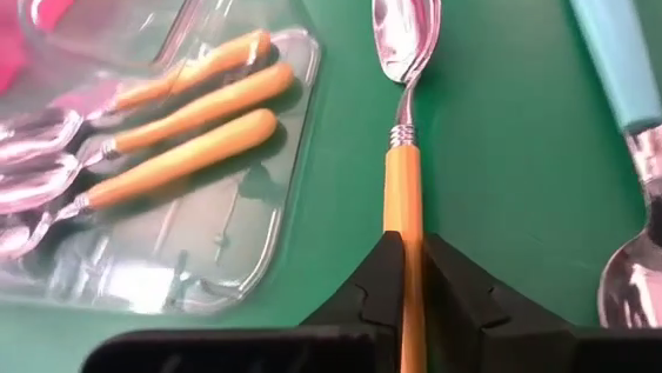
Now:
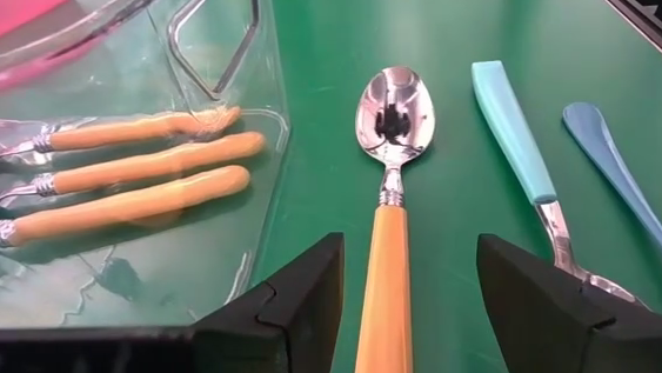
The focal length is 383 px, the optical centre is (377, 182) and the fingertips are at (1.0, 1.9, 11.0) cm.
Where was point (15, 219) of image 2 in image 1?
[90, 189]
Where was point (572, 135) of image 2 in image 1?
out of view
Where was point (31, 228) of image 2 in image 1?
[99, 199]
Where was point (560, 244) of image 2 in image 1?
[657, 189]
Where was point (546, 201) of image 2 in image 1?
[643, 128]
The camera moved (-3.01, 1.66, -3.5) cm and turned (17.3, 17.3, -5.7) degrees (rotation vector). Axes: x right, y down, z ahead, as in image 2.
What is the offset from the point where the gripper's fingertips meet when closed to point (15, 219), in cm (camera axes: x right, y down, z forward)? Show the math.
In image 1: (90, 189)
Lens distortion: small
Corrected for the turn = (90, 189) rotated by (-17.3, -17.3, 5.7) degrees = (-184, 286)
Shift in x = -184 - 15 = -199 px
Pixels from centre = -184 - 377 = -561 px
Depth = (focal length * move right - pixels from centre * move ahead) / shift = (383 * (-3.01) - (-561) * (-3.5)) / (-199) = (-1152.83 - 1963.5) / (-199) = -3116.33 / (-199) = 15.7 cm
Right of the camera ~ -15.0 cm
Down from the camera ~ 1.5 cm
Offset = (right, down, depth) - fingertips = (-15.0, 1.5, 15.7) - (1.0, 1.9, 11.0) = (-16.0, -0.4, 4.7) cm
Between the fingers? no
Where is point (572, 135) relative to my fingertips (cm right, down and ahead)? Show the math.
In image 1: out of view, so can't triangulate
Depth ~ 19.6 cm
Right of the camera = (x - centre x) * depth / focal length = (572 - 377) * 19.6 / 383 = 10.0 cm
Down from the camera = (y - centre y) * depth / focal length = (135 - 182) * 19.6 / 383 = -2.4 cm
Offset = (right, down, depth) - fingertips = (10.0, -2.4, 19.6) - (1.0, 1.9, 11.0) = (9.0, -4.3, 8.6) cm
Between the fingers? no
